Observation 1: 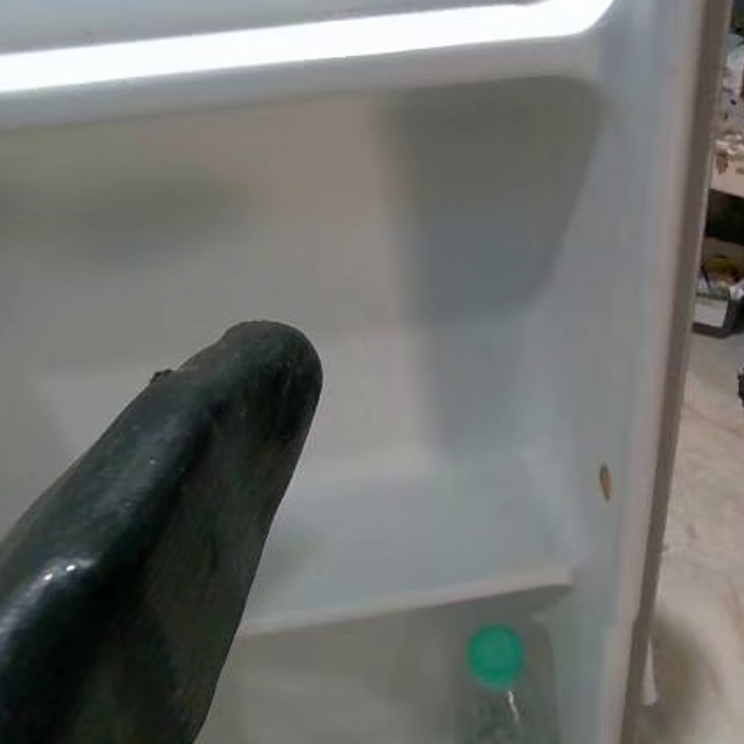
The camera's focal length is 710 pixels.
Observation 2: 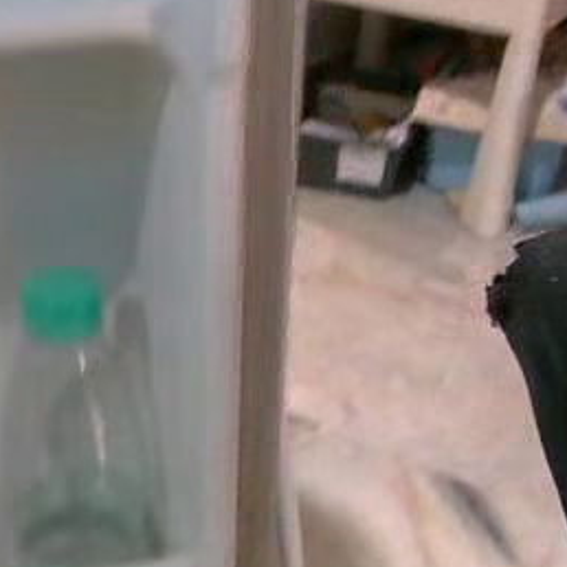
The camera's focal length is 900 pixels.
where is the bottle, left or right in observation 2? left
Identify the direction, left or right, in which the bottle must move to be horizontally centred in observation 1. left
